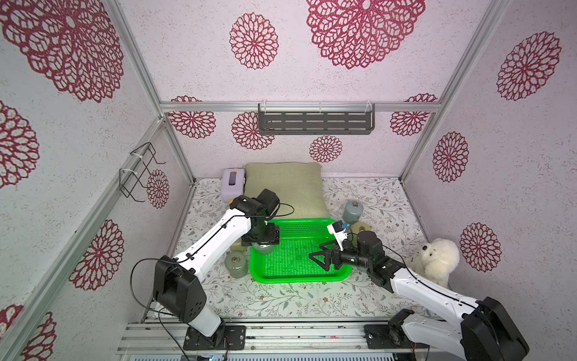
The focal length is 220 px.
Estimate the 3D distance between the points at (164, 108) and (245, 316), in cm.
89.9
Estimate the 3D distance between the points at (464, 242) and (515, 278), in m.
0.207
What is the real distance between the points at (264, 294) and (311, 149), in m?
0.726
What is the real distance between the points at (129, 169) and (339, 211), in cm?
87.4
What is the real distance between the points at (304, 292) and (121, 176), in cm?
75.6
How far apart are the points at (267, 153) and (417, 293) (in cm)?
88.4
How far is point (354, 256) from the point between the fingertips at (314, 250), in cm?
14.6
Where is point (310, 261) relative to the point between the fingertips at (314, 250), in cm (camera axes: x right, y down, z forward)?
0.1, 8.0, 14.5
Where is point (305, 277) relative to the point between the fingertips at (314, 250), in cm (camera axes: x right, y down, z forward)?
-2.5, 13.0, 10.3
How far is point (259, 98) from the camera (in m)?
0.943
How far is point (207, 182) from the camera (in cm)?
123.1
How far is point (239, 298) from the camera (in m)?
0.844
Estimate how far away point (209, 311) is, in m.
0.583
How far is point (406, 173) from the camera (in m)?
1.236
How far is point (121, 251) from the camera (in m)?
0.761
